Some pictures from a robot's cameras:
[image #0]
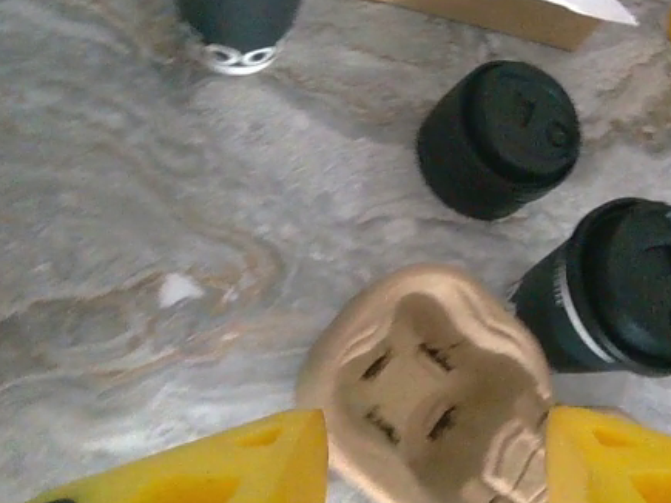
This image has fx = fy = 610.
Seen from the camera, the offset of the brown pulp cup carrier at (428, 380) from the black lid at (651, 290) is 0.103 m to the left, 0.052 m down and 0.039 m forward.
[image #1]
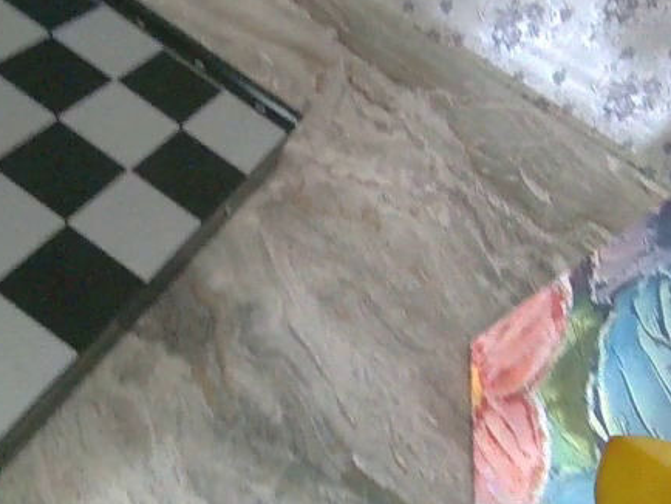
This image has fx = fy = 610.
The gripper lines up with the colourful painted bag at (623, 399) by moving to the right.
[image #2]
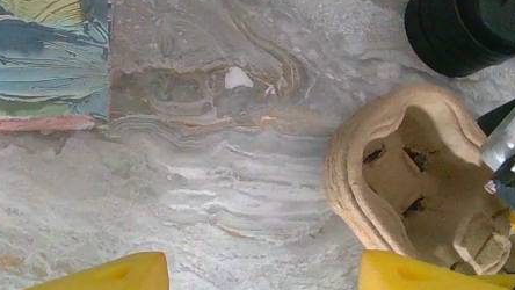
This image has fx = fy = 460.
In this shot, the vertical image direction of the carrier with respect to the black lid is down.
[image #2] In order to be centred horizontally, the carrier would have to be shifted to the left.
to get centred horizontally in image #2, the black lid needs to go left.
